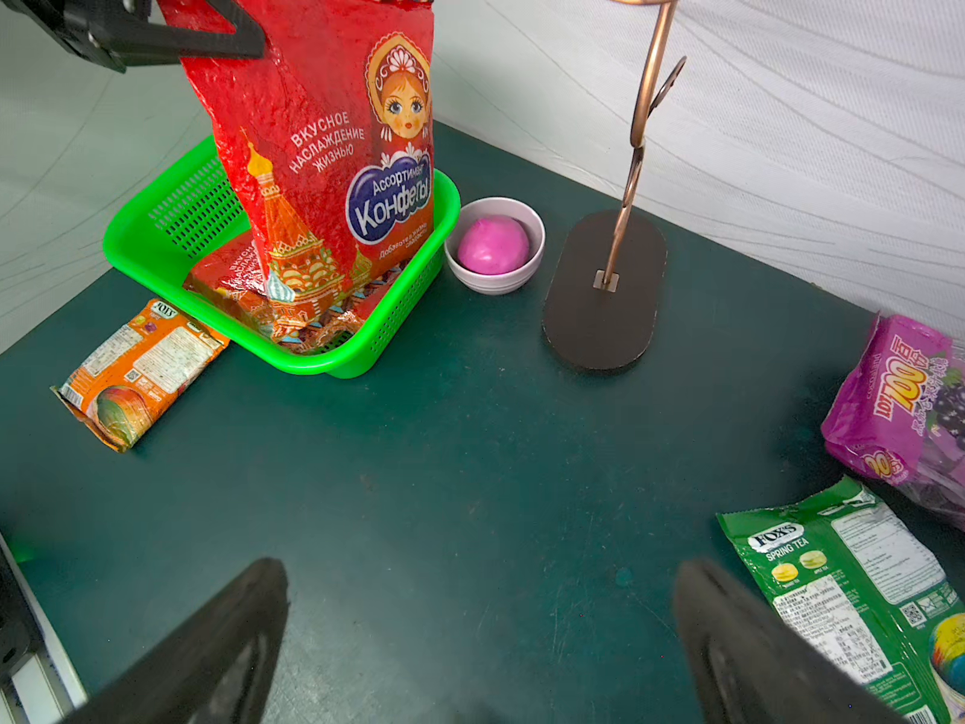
lateral/vertical alignment correction for the green candy bag @ [859, 603]
Give it in centimetres. Answer in a sentence.
Answer:
The planar move that aligns the end effector with the green candy bag @ [859, 603] is 29 centimeters right and 21 centimeters down.
